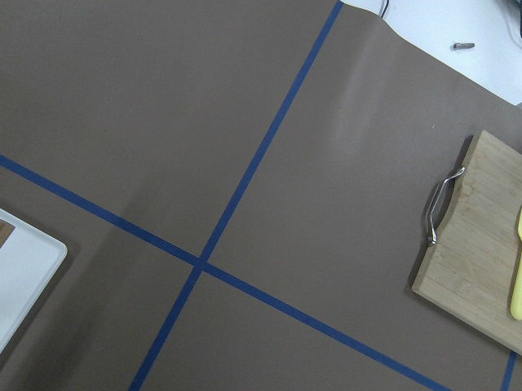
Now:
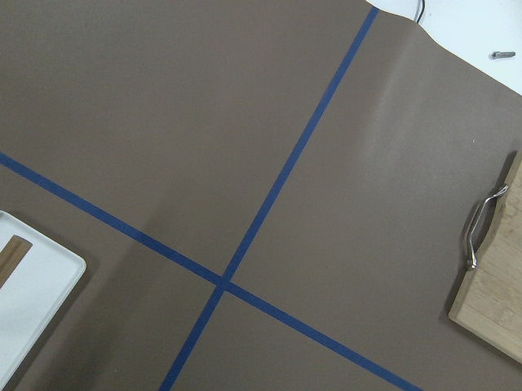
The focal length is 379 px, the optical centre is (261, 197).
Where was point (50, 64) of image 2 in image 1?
[25, 57]
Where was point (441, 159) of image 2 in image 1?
[403, 143]
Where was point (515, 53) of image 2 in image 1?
[474, 44]
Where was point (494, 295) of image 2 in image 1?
[453, 268]
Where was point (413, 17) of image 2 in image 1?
[377, 11]
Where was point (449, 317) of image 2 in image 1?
[412, 289]
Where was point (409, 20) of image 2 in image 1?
[372, 13]
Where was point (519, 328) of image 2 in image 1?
[476, 298]
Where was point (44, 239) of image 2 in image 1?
[25, 226]
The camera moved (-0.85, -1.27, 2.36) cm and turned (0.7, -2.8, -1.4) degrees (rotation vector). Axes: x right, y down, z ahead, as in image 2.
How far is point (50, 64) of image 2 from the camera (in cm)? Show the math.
In image 1: (25, 57)
Lens distortion: small
Corrected for the turn = (25, 57) rotated by (-0.7, 2.8, 1.4) degrees = (54, 61)
Shift in x = 54 − 50 = 4 px, too small to triangulate
Depth ≈ 40.8 cm
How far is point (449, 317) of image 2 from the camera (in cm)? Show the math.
In image 1: (412, 289)
Lens distortion: small
Corrected for the turn = (412, 289) rotated by (-0.7, 2.8, 1.4) degrees = (432, 300)
Shift in x = 432 − 449 = -17 px
Pixels from centre = 432 − 261 = 171 px
Depth = (focal length × move right − pixels from centre × move ahead) / shift = (379 × (-0.85) − 171 × 2.36) / (-17) = (-322.15 − 403.56) / (-17) = -725.71 / (-17) = 42.7 cm
